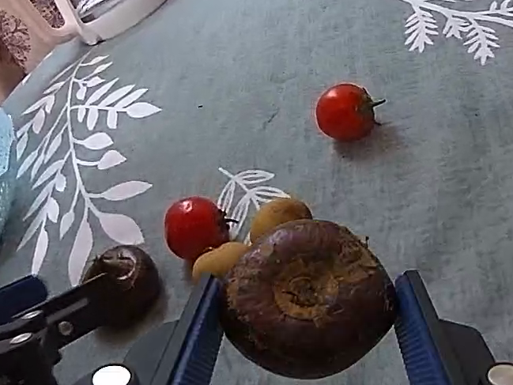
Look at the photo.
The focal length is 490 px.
When the red tomato at [196, 225] is moved to the dark brown round fruit at [311, 300], does it go right or left in the photo?
Answer:
right
With the gripper camera view in mind, would the dark brown round fruit at [311, 300] be narrower than 2 cm?
Answer:
No
To reach the dark brown round fruit at [311, 300], which is stationary, would the red tomato at [196, 225] move closer to the camera or farther from the camera?
Answer:
closer
